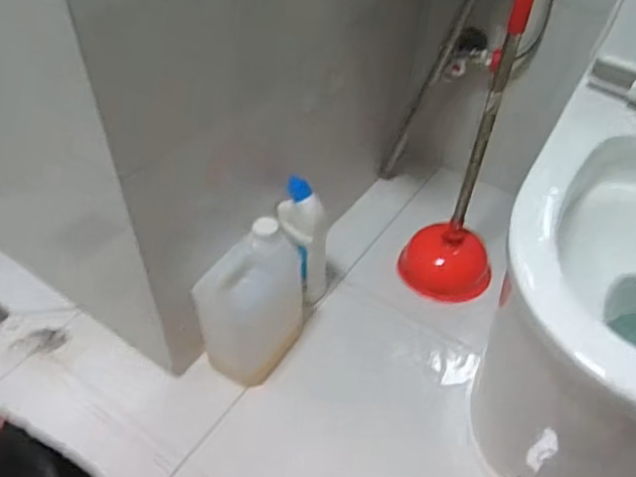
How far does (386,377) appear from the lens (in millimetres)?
928

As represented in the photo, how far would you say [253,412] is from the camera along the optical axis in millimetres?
885

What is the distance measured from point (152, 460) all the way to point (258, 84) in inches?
23.59

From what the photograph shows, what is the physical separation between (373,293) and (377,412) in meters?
0.22

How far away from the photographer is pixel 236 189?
99.3 centimetres

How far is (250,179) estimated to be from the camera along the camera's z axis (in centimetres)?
99.3

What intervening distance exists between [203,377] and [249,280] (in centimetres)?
20.9

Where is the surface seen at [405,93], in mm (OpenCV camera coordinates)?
(162, -267, 1092)

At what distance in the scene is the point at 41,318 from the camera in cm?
99.4

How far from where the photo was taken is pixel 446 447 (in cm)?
86.1

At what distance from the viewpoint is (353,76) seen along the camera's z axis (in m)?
1.00

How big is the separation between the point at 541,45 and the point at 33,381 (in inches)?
37.88

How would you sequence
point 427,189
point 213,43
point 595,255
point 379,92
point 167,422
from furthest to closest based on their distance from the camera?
1. point 427,189
2. point 379,92
3. point 213,43
4. point 167,422
5. point 595,255

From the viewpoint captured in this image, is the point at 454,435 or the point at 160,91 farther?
the point at 160,91

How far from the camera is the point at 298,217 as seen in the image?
0.88 metres

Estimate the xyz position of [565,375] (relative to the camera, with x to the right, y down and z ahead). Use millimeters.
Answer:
(229, 126, 551)

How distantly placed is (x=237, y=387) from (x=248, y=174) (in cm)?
34.8

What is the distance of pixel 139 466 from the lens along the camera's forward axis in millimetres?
801

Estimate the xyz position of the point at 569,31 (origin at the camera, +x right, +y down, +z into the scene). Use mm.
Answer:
(397, -327, 938)

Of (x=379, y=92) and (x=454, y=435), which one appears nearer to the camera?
(x=454, y=435)

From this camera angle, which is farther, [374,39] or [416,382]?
[374,39]

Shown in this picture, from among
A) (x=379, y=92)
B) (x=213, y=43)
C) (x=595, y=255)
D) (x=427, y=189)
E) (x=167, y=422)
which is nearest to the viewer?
(x=595, y=255)

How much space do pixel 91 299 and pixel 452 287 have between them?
67.7 centimetres
